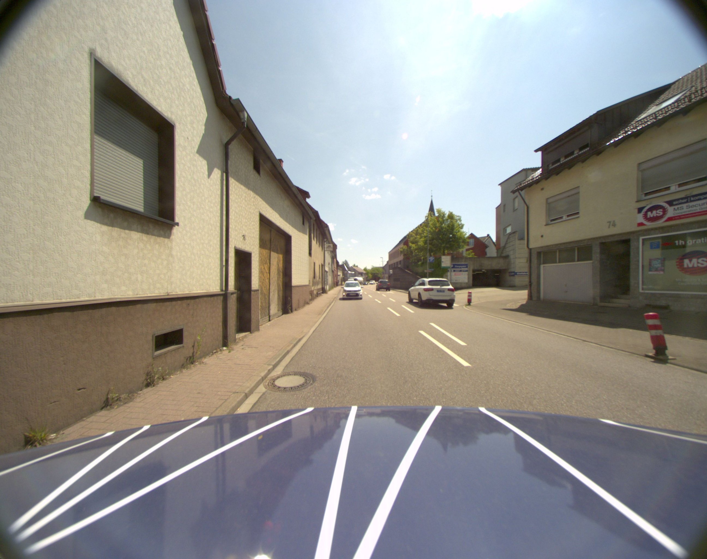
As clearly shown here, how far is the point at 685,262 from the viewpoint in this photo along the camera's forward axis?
864 cm

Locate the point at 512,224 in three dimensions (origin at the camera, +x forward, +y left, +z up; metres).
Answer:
(31.97, -20.31, 7.40)

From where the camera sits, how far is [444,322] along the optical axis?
33.7ft

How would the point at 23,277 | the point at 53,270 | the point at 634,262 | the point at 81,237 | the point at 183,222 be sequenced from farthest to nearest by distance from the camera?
the point at 634,262 > the point at 183,222 > the point at 81,237 > the point at 53,270 > the point at 23,277

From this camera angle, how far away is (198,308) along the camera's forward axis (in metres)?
4.33

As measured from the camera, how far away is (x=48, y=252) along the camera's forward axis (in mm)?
2257

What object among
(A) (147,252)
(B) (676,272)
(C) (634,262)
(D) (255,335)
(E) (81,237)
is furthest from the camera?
(C) (634,262)

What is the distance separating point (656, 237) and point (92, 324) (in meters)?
15.9

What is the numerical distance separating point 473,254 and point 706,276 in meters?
59.8

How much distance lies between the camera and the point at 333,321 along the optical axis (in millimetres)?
10249

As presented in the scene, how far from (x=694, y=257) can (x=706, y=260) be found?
28 centimetres

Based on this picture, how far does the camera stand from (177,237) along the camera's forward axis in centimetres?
390

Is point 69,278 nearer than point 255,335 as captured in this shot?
Yes

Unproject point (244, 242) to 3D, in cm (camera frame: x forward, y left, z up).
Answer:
(620, 276, 99)

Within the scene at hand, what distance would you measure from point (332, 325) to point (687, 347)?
31.2ft

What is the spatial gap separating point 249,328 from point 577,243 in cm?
1520

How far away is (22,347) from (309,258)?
45.0ft

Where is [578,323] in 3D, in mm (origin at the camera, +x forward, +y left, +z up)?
(9297, -8372, -1554)

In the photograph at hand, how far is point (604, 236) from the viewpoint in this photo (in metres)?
11.0

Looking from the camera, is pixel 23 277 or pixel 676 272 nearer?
pixel 23 277

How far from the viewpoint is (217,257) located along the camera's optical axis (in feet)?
16.4

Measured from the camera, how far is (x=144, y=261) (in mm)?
3296

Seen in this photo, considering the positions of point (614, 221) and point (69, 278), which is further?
point (614, 221)
